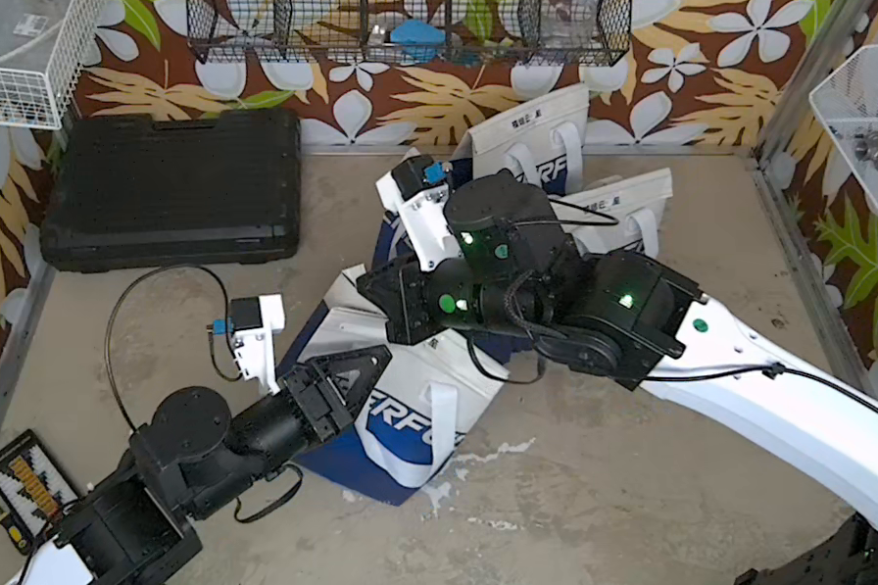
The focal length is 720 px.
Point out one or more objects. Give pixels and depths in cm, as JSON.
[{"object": "white wire basket", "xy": [9, 46], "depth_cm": 84.8}, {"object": "black connector board", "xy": [30, 487], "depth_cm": 85.3}]
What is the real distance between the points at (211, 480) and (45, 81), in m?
0.481
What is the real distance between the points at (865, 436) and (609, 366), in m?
0.150
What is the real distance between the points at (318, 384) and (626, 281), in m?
0.266
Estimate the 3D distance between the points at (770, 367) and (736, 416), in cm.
3.8
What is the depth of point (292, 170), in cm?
112.6
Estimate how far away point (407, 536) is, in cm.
84.1
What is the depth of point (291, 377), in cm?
59.4
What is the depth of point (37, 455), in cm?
88.5
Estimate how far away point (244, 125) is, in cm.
117.1
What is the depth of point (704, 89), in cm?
117.4
